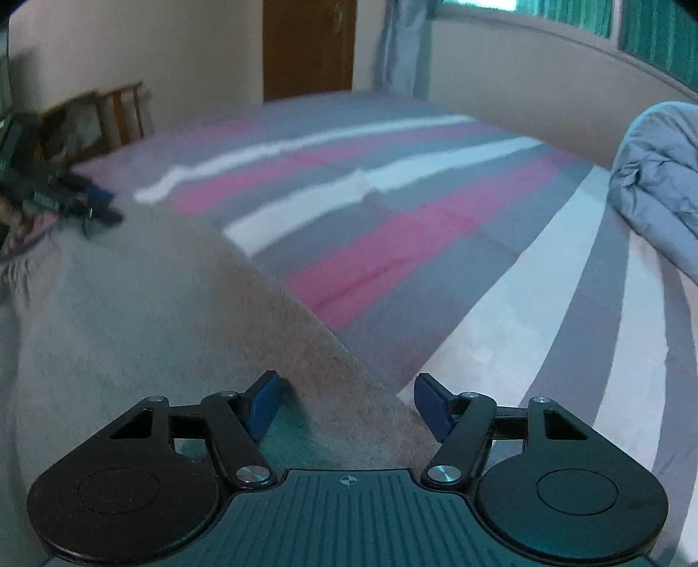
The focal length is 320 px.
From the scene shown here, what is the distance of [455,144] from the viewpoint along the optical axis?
0.54 metres

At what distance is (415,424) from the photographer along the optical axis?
161mm

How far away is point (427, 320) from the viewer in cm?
21.4

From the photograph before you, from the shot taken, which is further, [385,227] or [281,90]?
[281,90]

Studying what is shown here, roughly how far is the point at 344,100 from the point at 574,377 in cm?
87.1

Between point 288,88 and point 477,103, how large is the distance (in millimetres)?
1170

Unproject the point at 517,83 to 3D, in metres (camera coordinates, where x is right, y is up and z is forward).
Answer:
(0.617, 0.816, 0.909)

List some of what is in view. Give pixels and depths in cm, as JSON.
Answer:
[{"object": "wooden door", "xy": [308, 44], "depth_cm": 135.7}, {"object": "curtain", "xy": [402, 44], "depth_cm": 99.5}, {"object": "wooden rack", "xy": [118, 114], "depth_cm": 122.4}, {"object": "pants", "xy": [340, 371], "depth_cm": 18.3}]

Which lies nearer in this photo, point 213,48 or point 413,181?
point 413,181

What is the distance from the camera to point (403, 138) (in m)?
0.53

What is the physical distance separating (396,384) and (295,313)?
8.2cm

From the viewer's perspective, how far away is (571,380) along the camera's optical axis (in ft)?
0.59

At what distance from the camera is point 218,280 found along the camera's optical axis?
0.23m

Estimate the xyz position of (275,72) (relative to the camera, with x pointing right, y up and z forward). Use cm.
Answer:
(-49.6, 142.0, 161.9)

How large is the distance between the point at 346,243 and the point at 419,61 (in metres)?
1.26

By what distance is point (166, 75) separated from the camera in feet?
4.32

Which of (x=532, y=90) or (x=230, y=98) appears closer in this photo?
(x=532, y=90)

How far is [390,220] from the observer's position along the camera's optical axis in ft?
1.00
